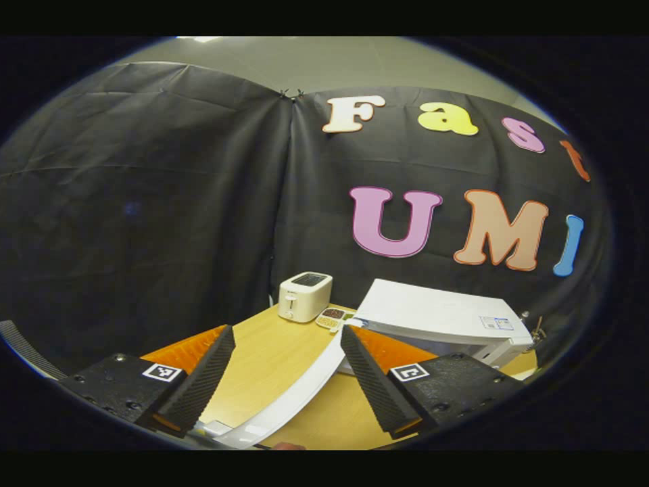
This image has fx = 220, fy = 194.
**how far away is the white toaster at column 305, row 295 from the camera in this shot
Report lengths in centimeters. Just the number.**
63.2

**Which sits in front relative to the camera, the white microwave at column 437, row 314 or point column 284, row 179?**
white microwave at column 437, row 314

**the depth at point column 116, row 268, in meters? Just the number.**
0.374

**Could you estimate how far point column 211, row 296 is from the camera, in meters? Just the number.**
0.684

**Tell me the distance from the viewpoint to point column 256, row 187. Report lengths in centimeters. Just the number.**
77.2

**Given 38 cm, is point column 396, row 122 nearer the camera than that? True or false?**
False.

